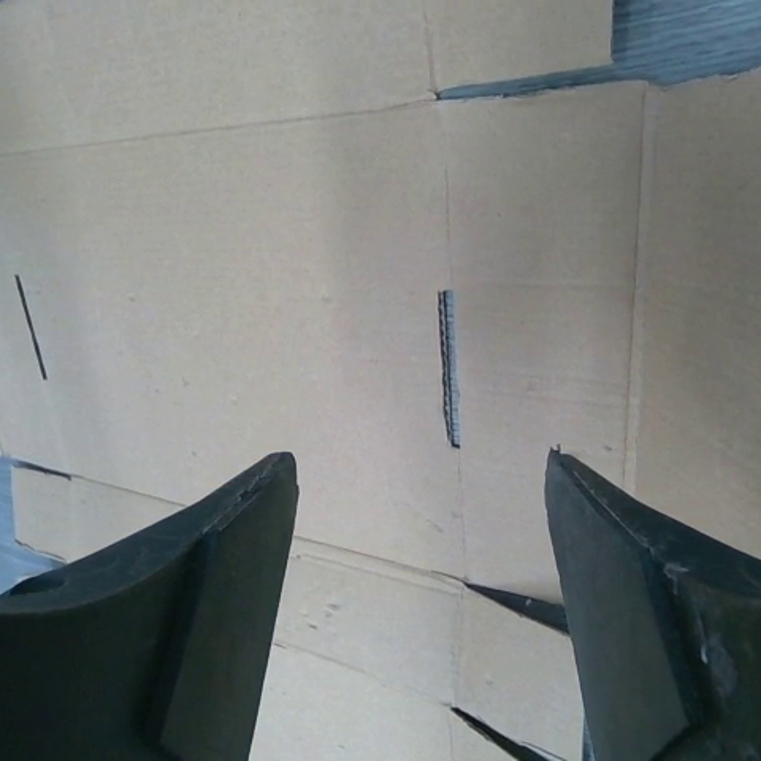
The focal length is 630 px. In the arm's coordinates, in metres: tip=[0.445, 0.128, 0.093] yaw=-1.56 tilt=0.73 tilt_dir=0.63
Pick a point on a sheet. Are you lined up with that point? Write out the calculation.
Sheet: pixel (275, 268)
Spot straight below the gripper: (521, 380)
Gap right in the picture ≈ -0.103 m
Gap up in the picture ≈ 0.033 m
Picture right, in the arm's axes = (cos(yaw), sin(yaw)) = (cos(-1.56), sin(-1.56)) = (0.011, -1.000)
Picture up, in the arm's axes = (-sin(yaw), cos(yaw)) = (1.000, 0.011)
Move = gap right × picture right + gap up × picture up = -0.103 × (0.011, -1.000) + 0.033 × (1.000, 0.011) = (0.032, 0.103) m
Goal = tip + move = (0.445, 0.128) + (0.032, 0.103) = (0.477, 0.231) m
Distance to move = √(0.032² + 0.103²) = 0.108 m
Lined up (within 0.02 m)? 0.108 ≥ 0.02, so no
